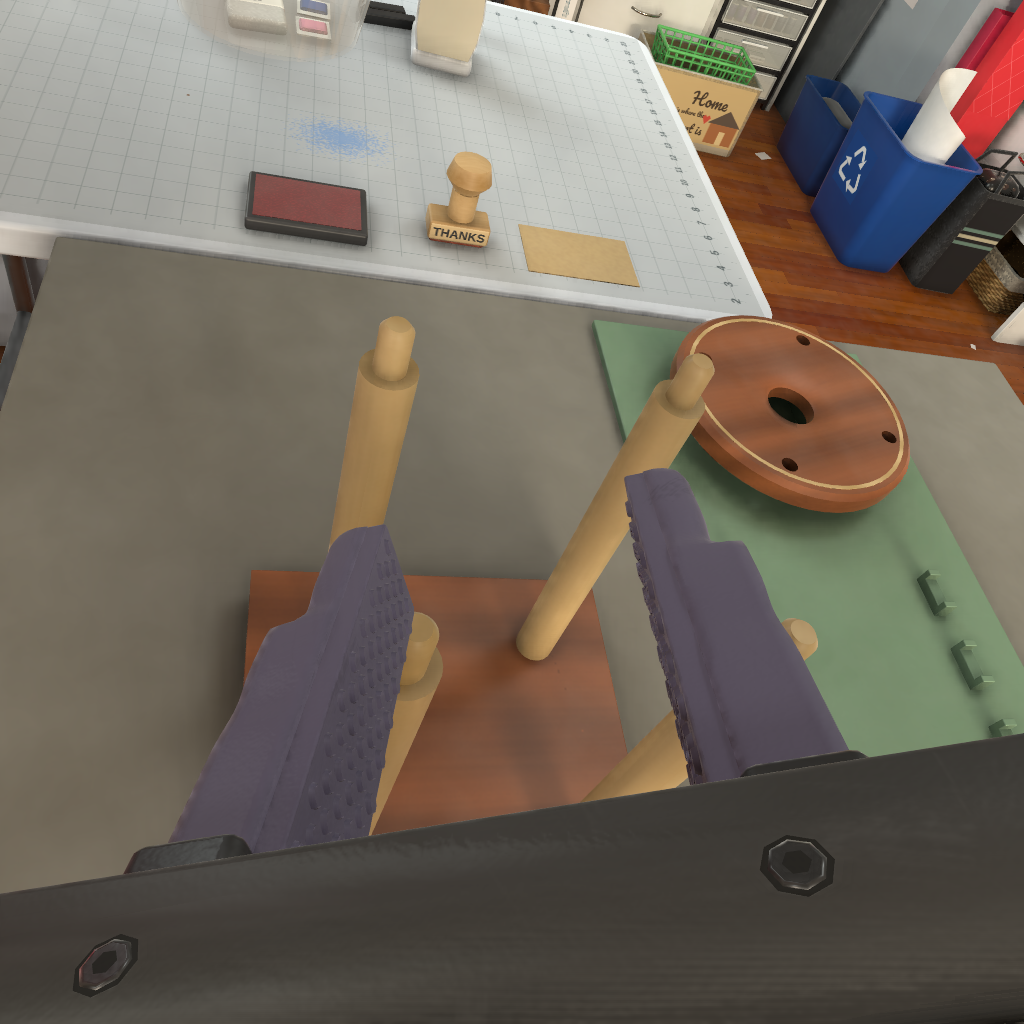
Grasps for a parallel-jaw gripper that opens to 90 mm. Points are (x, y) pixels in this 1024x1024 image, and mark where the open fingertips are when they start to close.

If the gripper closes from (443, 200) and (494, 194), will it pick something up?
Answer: Yes

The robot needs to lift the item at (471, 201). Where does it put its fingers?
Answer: [[425, 189], [504, 198]]

